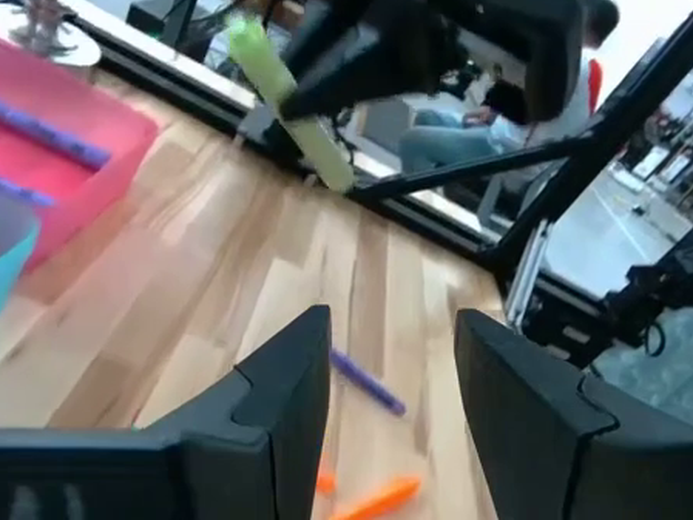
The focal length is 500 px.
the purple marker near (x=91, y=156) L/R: left
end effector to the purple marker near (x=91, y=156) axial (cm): 37
